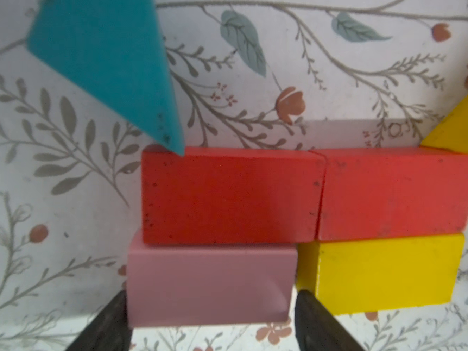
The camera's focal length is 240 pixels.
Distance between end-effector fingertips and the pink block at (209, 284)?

1.9 cm

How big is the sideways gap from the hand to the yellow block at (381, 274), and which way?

right 6.5 cm

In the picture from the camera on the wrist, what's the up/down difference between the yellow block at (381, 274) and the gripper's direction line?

up 1.1 cm

